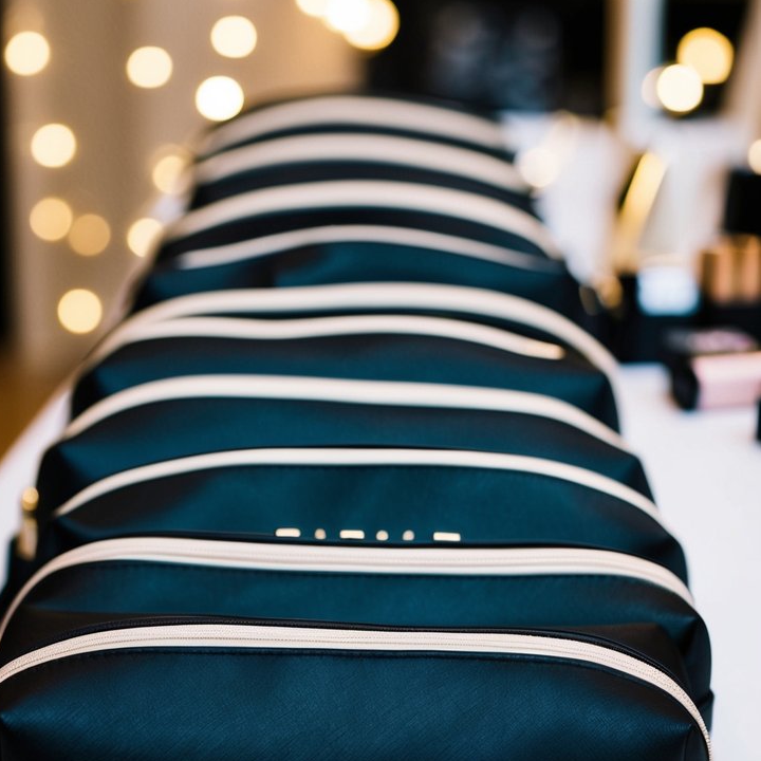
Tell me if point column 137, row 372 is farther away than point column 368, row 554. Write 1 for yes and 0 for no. 1
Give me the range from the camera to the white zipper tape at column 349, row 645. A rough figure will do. Around 62 centimeters.
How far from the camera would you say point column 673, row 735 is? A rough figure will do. Around 62 centimeters.
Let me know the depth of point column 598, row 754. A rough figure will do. Around 61 centimeters.
